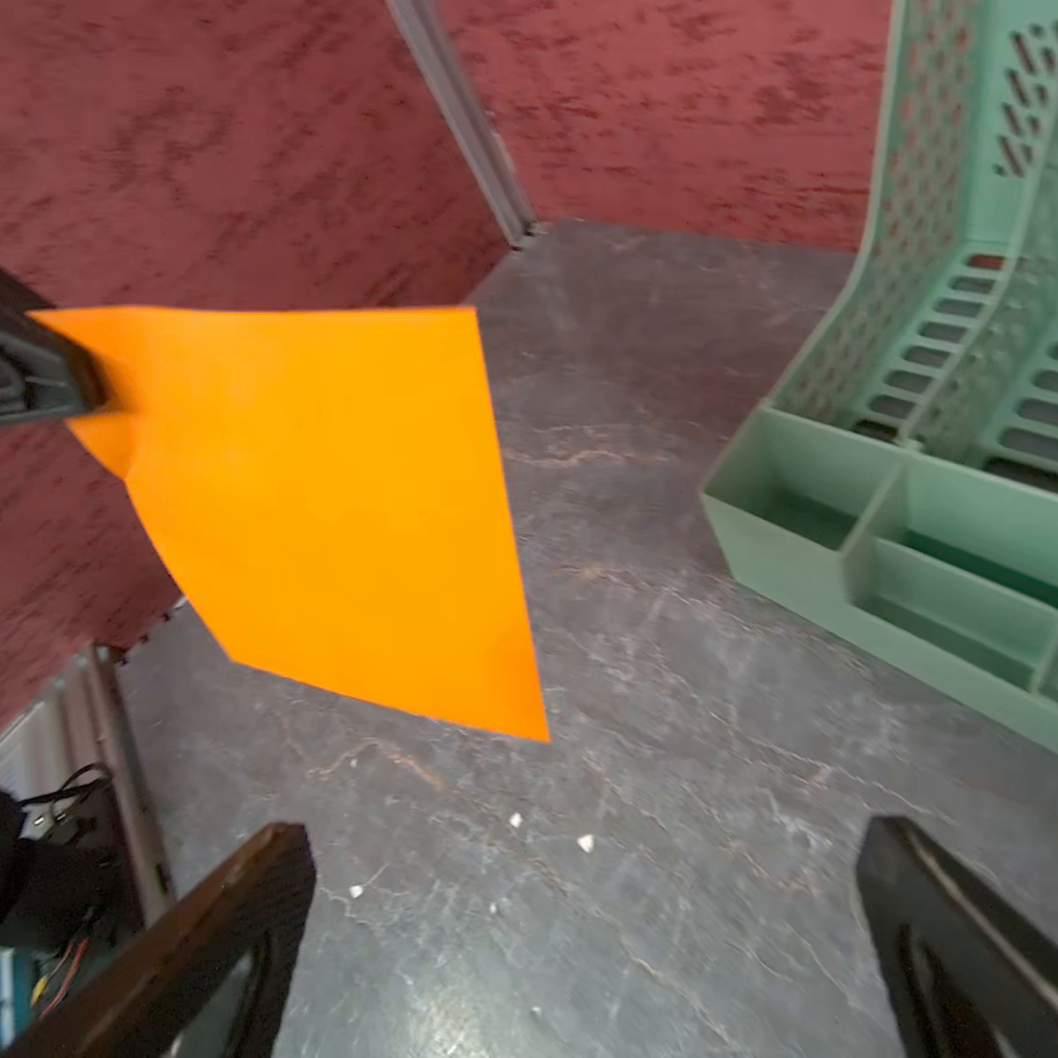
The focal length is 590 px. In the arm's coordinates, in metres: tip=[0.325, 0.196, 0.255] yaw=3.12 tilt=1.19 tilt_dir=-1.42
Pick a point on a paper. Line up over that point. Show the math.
Paper: pixel (296, 438)
Spot straight below the gripper: (792, 980)
Offset right in the picture ~ -0.050 m
Offset up in the picture ~ 0.072 m
Picture right, in the arm's axes = (cos(yaw), sin(yaw)) = (cos(3.12), sin(3.12)) = (-1.000, 0.022)
Picture up, in the arm's axes = (-sin(yaw), cos(yaw)) = (-0.022, -1.000)
Move = offset right * picture right + offset up * picture up = -0.050 * (-1.000, 0.022) + 0.072 * (-0.022, -1.000) = (0.048, -0.073) m
New position = tip + move = (0.325, 0.196) + (0.048, -0.073) = (0.373, 0.123) m
Distance to move = sqrt(0.048**2 + (-0.073)**2) = 0.087 m
Already lined up (within 0.02 m)? 0.087 >= 0.02, so no
